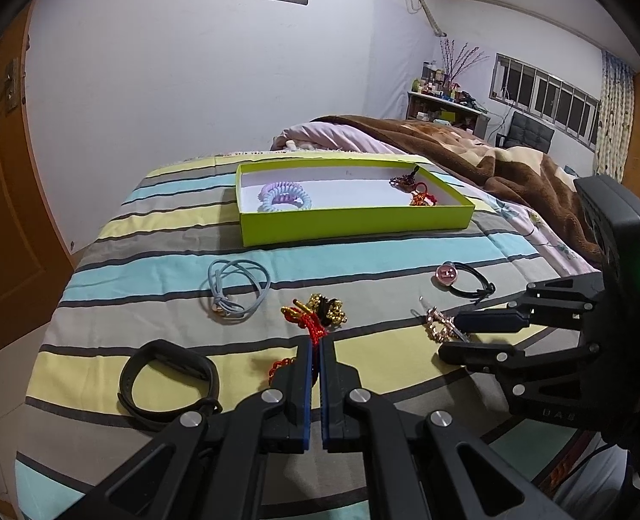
Relative to the camera, point (463, 246) sits at a depth of 26.8 centimetres.
When point (260, 99) and point (325, 235) are compared by distance to the camera, the closer is point (325, 235).
Looking through the camera, point (210, 389) is about 11.9 centimetres away.
Judging by eye, point (378, 407) is 7.0 centimetres from the camera.
From the viewpoint of this photo, point (209, 319) is 16.9 centimetres away.
Seen from the camera, point (180, 311) lies at a depth of 17.1 centimetres.
